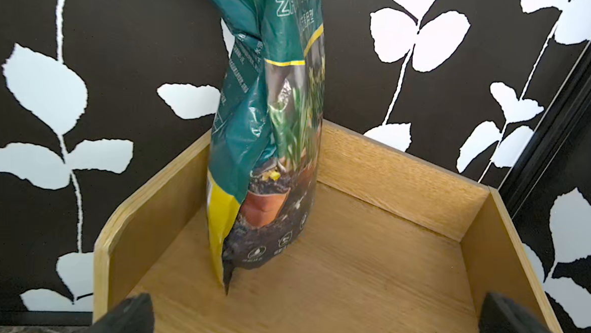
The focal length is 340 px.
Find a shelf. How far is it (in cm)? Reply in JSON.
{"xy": [357, 304], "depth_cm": 31.0}
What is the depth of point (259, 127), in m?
0.235
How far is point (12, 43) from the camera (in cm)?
36.1
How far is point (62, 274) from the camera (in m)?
0.506
